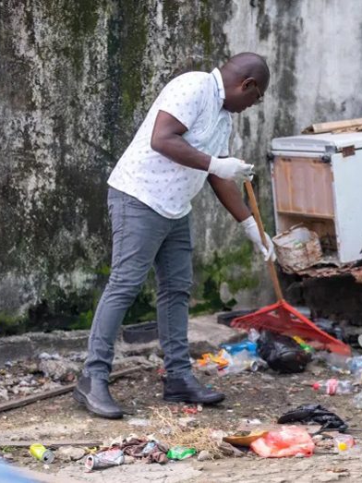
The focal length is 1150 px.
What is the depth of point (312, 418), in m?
5.68
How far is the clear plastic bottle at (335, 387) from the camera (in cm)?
638.7
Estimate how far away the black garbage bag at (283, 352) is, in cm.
677.3
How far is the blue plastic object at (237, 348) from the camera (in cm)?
703.5
